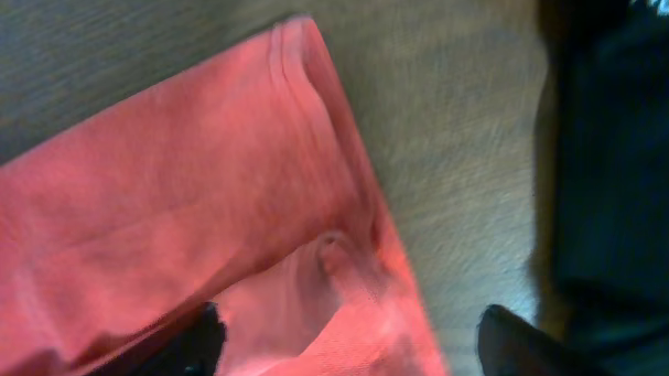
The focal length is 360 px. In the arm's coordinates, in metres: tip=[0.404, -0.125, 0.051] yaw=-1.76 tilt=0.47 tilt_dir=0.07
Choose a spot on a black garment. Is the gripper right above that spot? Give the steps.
Black garment: pixel (630, 208)
Where the gripper would land: (367, 276)
Error right in the image ≈ 0.095 m
Error up in the image ≈ 0.029 m
Image right, in the arm's axes = (cos(yaw), sin(yaw)) = (cos(-1.76), sin(-1.76)) = (-0.188, -0.982)
Image up, in the arm's axes = (-sin(yaw), cos(yaw)) = (0.982, -0.188)
Move = error right × image right + error up × image up = 0.095 × (-0.188, -0.982) + 0.029 × (0.982, -0.188) = (0.011, -0.099) m
New position = tip + move = (0.404, -0.125) + (0.011, -0.099) = (0.415, -0.224) m
Distance to move = √(0.011² + (-0.099)²) = 0.100 m
Lined up (within 0.02 m)? 0.100 ≥ 0.02, so no
